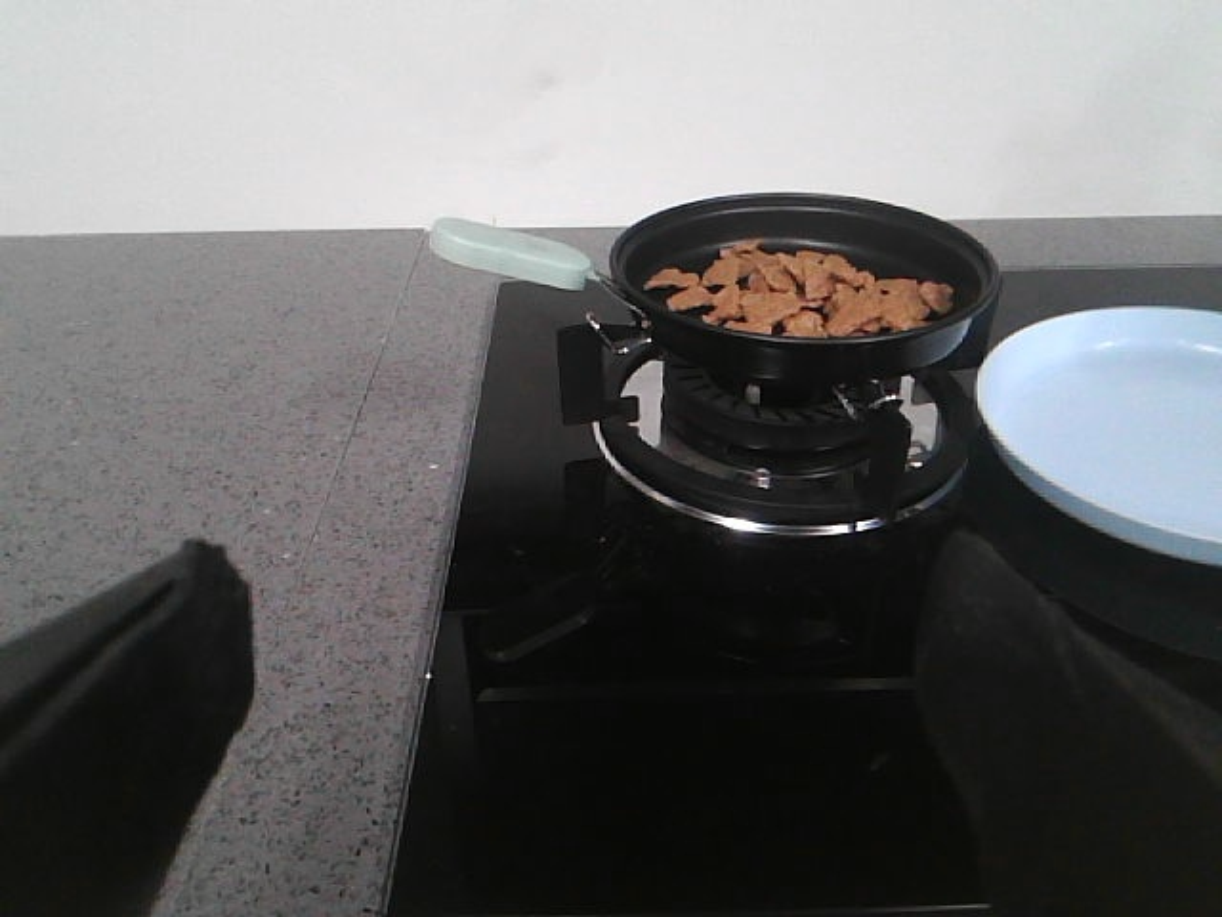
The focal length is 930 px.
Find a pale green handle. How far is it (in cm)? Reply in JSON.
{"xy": [482, 247], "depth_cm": 35.5}
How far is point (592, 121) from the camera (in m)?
0.645
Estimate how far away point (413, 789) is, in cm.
29.0
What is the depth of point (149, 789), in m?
0.078
